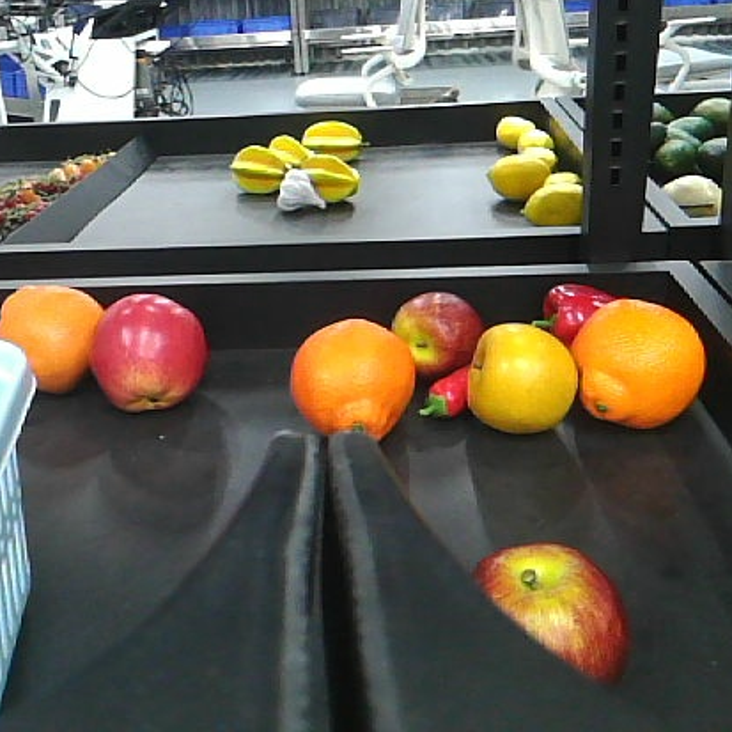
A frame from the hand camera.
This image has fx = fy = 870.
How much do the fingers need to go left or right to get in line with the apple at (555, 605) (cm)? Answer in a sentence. To line the gripper up with the apple at (555, 605), it needs to move 10.4 cm right.
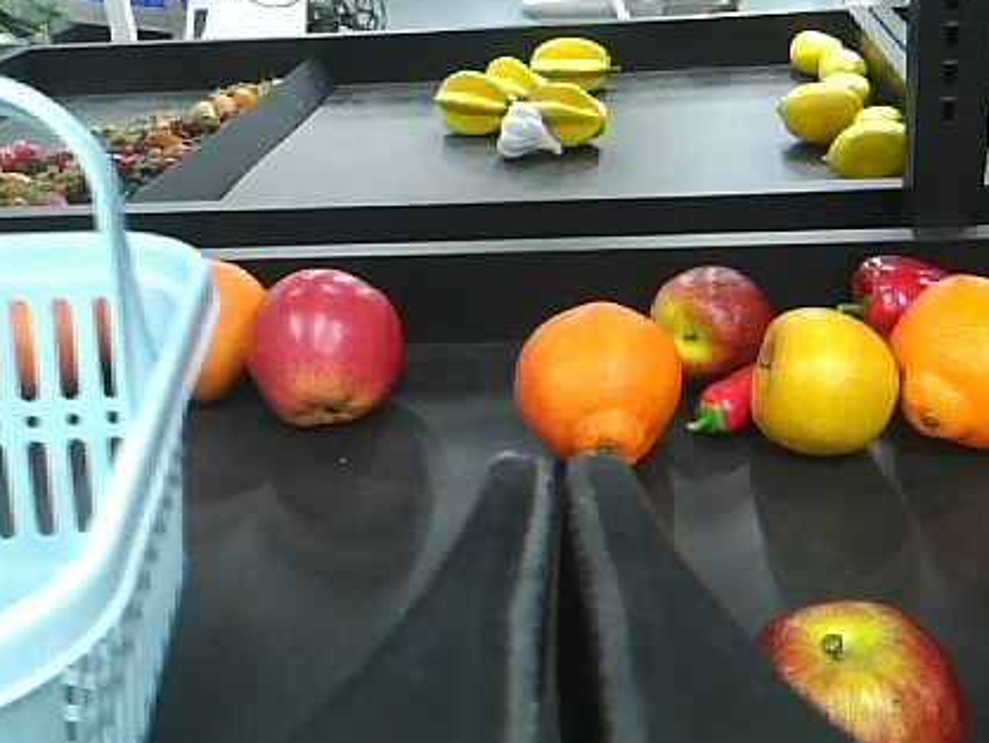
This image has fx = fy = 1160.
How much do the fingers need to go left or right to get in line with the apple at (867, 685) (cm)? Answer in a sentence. To line the gripper up with the apple at (867, 685), it needs to move 10.4 cm right.
